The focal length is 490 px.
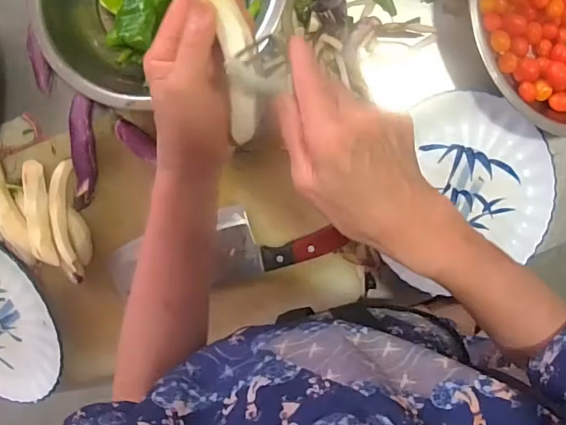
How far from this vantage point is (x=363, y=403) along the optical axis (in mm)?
270

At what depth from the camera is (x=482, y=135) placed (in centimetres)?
54.4

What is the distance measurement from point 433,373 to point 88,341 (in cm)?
47.6

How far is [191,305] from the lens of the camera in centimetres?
39.7

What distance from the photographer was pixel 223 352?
0.360 m

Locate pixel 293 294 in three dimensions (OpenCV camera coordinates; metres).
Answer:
(0.012, 0.092, 0.553)

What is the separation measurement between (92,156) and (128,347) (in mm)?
229

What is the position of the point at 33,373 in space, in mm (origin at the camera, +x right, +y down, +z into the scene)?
(-322, 220, 560)

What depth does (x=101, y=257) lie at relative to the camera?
57.6 centimetres

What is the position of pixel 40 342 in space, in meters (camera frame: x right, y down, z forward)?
(-0.300, 0.172, 0.550)

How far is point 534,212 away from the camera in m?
0.540

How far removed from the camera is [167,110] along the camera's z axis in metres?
0.334

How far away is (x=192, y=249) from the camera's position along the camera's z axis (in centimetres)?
38.0

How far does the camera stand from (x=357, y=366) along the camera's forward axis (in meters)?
0.309
